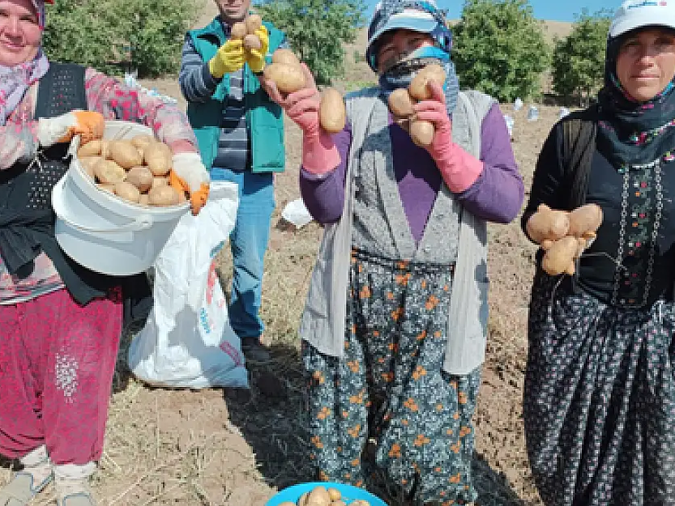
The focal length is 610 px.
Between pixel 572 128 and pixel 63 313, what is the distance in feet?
5.34

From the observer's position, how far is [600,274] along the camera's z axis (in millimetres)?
1680

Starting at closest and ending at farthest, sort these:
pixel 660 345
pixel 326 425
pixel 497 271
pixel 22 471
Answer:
pixel 660 345
pixel 326 425
pixel 22 471
pixel 497 271

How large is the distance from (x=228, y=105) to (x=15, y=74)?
40.3 inches

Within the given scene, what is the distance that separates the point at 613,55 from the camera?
1.61 metres

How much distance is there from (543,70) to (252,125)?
11.6 metres

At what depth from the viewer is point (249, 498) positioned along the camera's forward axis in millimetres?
2296

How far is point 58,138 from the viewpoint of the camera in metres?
1.67

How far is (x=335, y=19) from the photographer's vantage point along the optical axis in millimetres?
12161

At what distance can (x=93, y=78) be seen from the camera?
189 cm

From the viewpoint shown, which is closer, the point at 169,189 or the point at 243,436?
the point at 169,189

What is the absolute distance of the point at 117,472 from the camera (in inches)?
95.2

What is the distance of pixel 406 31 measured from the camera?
1.63m

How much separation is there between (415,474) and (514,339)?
1590mm

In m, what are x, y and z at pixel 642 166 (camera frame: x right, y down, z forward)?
(0.81, -0.23, 1.59)

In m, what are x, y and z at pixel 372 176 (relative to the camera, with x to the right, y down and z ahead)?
(0.10, -0.21, 1.70)

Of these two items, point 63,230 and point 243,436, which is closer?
point 63,230

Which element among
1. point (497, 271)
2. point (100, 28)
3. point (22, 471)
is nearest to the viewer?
point (22, 471)

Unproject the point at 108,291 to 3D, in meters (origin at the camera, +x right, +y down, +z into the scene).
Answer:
(-0.74, 0.12, 1.97)

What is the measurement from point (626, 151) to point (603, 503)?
1.02 metres

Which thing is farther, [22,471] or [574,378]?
[22,471]

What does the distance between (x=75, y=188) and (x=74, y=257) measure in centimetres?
24

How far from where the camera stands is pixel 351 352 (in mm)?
1839
